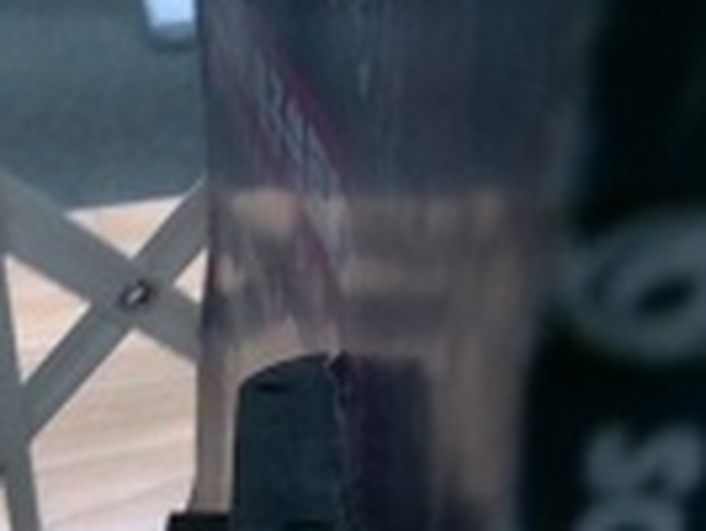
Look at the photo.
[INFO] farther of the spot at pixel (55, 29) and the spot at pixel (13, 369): the spot at pixel (55, 29)
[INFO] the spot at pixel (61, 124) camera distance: 1.39 metres
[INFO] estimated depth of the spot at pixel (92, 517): 0.32 metres
